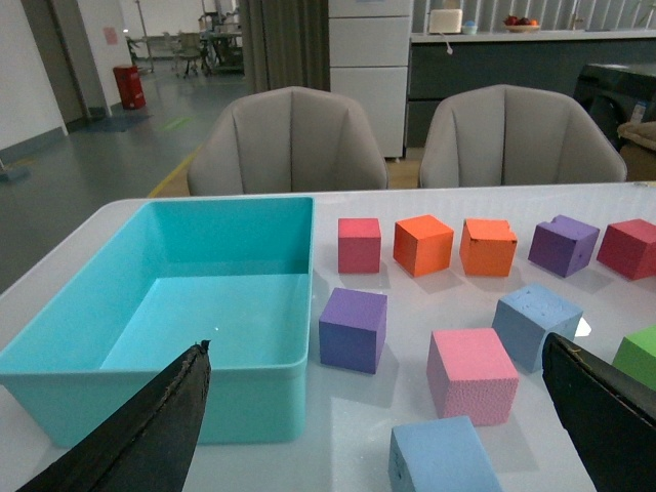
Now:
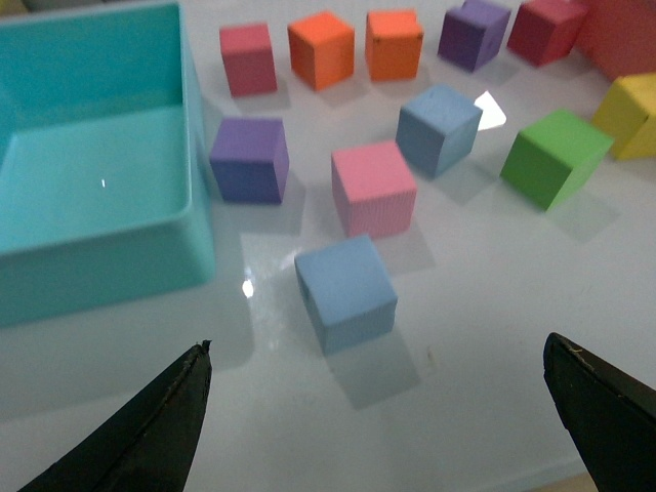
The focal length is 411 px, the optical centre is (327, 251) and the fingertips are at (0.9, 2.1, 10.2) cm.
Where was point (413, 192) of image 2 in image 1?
[515, 382]
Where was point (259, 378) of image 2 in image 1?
out of view
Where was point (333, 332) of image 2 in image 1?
out of view
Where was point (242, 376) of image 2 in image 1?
out of view
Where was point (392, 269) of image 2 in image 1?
[492, 462]
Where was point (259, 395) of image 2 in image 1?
out of view
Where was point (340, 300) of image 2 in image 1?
[440, 484]
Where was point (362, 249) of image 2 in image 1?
[464, 431]
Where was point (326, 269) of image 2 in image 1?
[425, 445]
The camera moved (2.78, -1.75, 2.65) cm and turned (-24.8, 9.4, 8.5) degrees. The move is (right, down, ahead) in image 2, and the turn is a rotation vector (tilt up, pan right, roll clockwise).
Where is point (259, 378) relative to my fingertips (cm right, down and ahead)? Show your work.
Match in image 1: out of view, so can't triangulate
Depth ≈ 31.4 cm
Right of the camera = (x − centre x) × depth / focal length = (259 − 327) × 31.4 / 411 = -5.2 cm
Down from the camera = (y − centre y) × depth / focal length = (378 − 251) × 31.4 / 411 = 9.7 cm
Offset = (right, down, depth) − fingertips = (-5.2, 9.7, 31.4) − (0.9, 2.1, 10.2) = (-6.1, 7.6, 21.2) cm
Between the fingers? no
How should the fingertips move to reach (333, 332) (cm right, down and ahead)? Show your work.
Match in image 1: out of view, so can't triangulate
Depth ≈ 28.3 cm
Right of the camera = (x − centre x) × depth / focal length = (333 − 327) × 28.3 / 411 = 0.4 cm
Down from the camera = (y − centre y) × depth / focal length = (332 − 251) × 28.3 / 411 = 5.6 cm
Offset = (right, down, depth) − fingertips = (0.4, 5.6, 28.3) − (0.9, 2.1, 10.2) = (-0.5, 3.5, 18.1) cm
Between the fingers? no
